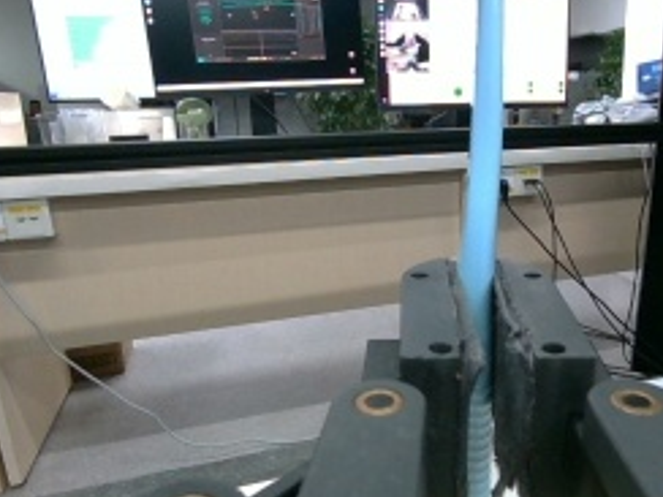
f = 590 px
How far are the blue handle at [479, 186] and point [25, 289] from each other? (in meters)
Answer "None" if you can't see it.
1.52 m
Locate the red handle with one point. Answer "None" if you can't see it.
None
